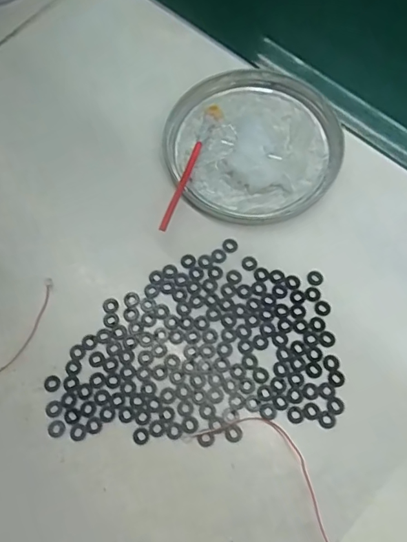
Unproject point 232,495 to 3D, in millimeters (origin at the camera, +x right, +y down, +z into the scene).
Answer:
(17, 133, 269)

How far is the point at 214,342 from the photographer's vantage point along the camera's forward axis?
0.304 metres

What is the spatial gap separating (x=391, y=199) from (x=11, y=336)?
287 millimetres

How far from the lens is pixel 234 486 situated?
0.888ft

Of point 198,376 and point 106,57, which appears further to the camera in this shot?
point 106,57

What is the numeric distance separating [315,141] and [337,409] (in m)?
0.200

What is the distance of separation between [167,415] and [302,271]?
134 mm

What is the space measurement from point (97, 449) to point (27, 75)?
0.308m

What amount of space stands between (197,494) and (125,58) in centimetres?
34.4

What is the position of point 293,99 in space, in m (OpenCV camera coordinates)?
(0.071, -0.136, 0.382)

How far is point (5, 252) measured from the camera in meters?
0.321

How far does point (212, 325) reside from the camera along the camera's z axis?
12.12 inches

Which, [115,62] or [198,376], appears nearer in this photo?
[198,376]

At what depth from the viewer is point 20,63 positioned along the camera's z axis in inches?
15.33

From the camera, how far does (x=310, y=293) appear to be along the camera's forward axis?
1.046 feet

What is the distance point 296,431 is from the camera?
28.3cm

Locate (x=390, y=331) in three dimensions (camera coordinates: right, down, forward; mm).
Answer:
(122, 41, 312)

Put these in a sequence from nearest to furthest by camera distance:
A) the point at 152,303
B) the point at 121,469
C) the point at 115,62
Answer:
the point at 121,469 → the point at 152,303 → the point at 115,62

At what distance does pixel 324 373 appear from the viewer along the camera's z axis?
0.980ft

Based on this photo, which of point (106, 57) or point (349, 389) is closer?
point (349, 389)

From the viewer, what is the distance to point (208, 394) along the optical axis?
291 mm

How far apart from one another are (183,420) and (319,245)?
0.154 metres

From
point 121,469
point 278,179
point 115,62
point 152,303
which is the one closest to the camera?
point 121,469
